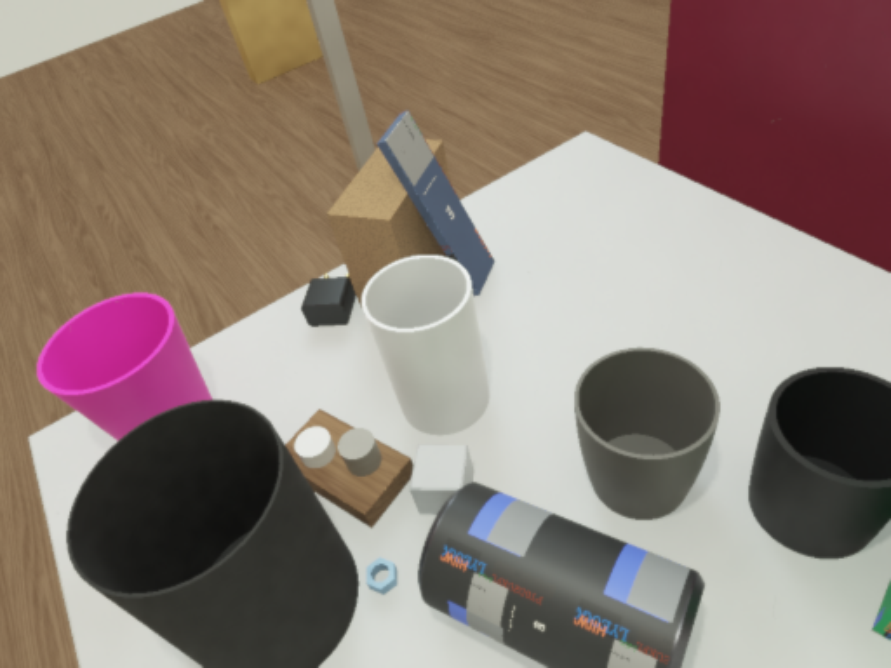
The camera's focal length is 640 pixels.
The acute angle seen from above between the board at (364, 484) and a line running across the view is 36°.
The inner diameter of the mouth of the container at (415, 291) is 2.4 inches.
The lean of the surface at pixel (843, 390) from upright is 0°.
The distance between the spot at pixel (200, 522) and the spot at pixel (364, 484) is 3.7 inches.
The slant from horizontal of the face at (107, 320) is 82°.
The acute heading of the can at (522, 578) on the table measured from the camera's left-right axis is 29°.
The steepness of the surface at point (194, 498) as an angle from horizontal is 90°.
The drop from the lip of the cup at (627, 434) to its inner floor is 2.7 inches.
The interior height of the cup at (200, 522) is 4.6 inches.
